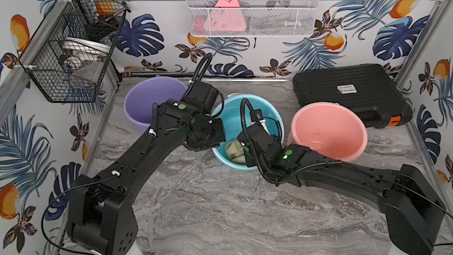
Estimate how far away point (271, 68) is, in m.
1.242
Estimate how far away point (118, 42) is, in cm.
113.6
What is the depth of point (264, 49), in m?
1.151
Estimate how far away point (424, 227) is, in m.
0.468
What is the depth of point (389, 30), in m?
1.088
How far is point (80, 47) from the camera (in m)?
0.805
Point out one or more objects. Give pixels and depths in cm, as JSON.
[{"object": "black plastic tool case", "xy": [372, 90], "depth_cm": 111.5}, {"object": "pink triangular item", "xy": [227, 16], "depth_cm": 89.0}, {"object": "black wire basket", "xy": [68, 58], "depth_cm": 85.0}]
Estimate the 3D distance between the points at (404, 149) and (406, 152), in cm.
1.3
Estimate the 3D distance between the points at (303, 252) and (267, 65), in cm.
71.2
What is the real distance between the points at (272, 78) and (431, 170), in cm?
67.7
